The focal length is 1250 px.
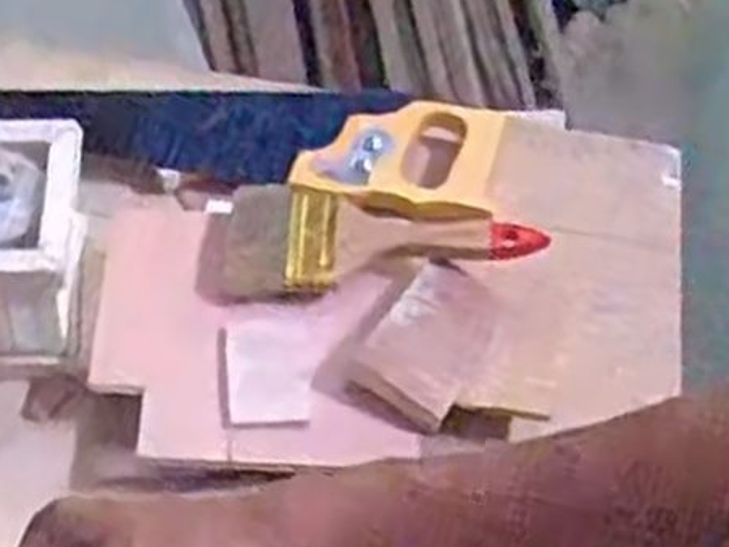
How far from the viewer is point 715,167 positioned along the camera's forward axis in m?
2.090

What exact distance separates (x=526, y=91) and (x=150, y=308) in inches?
49.58

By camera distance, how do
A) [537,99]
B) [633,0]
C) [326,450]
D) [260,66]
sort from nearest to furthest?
[326,450] < [260,66] < [537,99] < [633,0]

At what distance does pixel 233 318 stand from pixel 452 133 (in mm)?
239

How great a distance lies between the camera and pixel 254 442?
0.697m

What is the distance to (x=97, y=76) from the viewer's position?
0.898 meters

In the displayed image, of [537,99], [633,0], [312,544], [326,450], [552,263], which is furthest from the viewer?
[633,0]

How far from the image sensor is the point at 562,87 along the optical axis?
2.062 metres

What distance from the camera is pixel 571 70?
6.784 ft

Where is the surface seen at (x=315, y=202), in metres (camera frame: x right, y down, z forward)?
(-0.031, -0.045, 0.782)

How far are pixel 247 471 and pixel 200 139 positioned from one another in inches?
10.97

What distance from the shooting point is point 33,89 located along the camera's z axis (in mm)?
873

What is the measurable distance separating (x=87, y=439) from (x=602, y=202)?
1.290 ft

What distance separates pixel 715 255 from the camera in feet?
6.438

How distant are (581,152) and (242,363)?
327mm

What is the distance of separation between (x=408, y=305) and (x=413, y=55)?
107.5 centimetres

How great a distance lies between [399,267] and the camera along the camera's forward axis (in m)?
0.775

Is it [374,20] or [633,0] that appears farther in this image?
[633,0]

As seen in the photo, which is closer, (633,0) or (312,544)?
(312,544)

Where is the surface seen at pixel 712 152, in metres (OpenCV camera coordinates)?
(0.587, -0.205, 2.114)

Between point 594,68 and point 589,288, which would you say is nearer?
point 589,288

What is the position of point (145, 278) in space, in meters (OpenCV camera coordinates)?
(-0.133, 0.003, 0.757)

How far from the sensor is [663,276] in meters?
0.861
